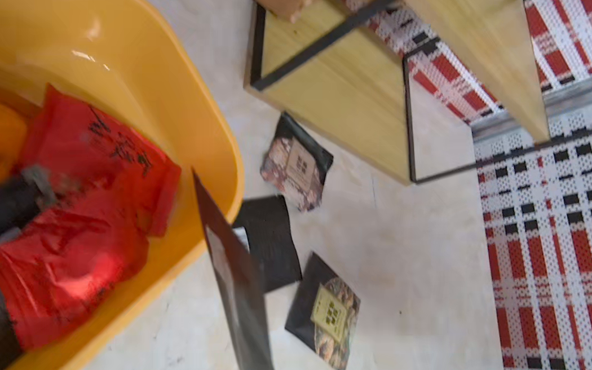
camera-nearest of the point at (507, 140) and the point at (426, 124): the point at (426, 124)
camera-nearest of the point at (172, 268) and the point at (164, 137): the point at (172, 268)
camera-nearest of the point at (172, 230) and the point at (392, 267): the point at (172, 230)
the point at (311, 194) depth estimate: 389 mm
